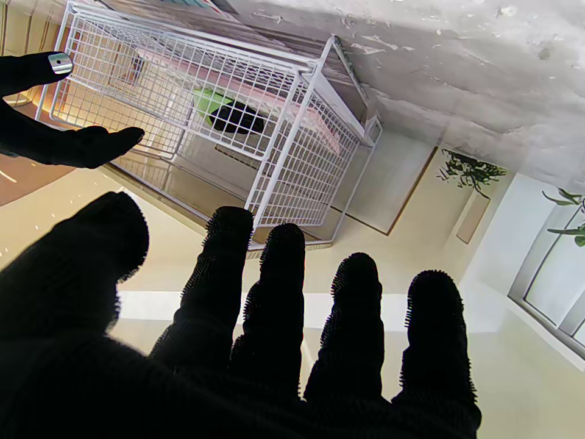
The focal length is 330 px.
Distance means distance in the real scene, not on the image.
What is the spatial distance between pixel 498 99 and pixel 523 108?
0.67 inches

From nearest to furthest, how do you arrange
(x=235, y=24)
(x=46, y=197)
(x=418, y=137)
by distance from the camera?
(x=235, y=24) < (x=418, y=137) < (x=46, y=197)

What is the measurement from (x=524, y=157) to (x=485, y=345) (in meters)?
0.245

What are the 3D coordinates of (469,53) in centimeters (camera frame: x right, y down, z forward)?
(10.2, -9.6, 20.6)

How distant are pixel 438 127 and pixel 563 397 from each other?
374 millimetres

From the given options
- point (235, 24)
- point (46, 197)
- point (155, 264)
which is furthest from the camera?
point (46, 197)

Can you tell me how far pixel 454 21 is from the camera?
18.1 cm

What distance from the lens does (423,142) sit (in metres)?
0.455

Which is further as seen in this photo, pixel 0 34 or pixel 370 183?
pixel 0 34

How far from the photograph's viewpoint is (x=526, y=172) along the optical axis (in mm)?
396

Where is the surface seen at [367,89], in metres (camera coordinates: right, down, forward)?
(0.072, -0.127, 0.336)

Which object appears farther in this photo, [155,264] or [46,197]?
[46,197]

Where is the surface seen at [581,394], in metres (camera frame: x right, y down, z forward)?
(0.353, 0.215, 0.434)

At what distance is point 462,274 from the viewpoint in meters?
0.457

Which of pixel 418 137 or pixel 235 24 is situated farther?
pixel 418 137

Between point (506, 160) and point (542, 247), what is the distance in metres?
0.157

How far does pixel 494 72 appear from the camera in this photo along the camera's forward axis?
215mm

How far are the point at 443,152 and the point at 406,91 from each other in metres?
0.204

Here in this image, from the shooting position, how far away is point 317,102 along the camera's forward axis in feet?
0.975

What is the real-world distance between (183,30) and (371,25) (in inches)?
7.27

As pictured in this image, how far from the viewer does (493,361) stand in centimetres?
44.8

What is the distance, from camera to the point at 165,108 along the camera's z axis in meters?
0.644

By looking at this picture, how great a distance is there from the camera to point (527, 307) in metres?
0.454
